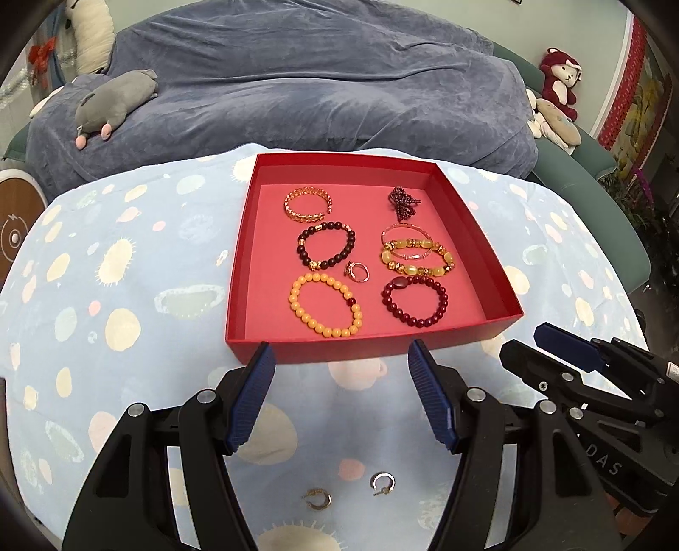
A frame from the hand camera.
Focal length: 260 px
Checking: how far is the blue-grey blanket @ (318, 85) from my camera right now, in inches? 30.2 inches
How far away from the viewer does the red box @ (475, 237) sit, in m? 0.256 meters
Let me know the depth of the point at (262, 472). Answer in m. 0.141 meters
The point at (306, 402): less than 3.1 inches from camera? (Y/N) N
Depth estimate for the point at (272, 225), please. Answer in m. 0.279 meters
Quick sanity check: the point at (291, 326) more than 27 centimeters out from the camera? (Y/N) N
